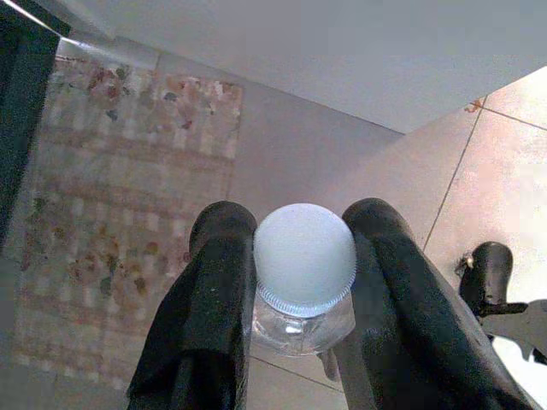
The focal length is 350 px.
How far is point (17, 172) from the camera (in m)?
0.68
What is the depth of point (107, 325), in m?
0.71
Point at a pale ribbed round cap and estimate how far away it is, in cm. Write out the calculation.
Position in the image: (304, 260)
Opposite edges: (299, 203), (311, 316)
Span in the image = sqrt((311 - 299)^2 + (316 - 203)^2) = 114 px
Physical span ≈ 2.9 cm
Depth = focal length * physical span / span in the image = 350 * 2.9 / 114 = 8.9 cm
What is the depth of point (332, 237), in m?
0.09
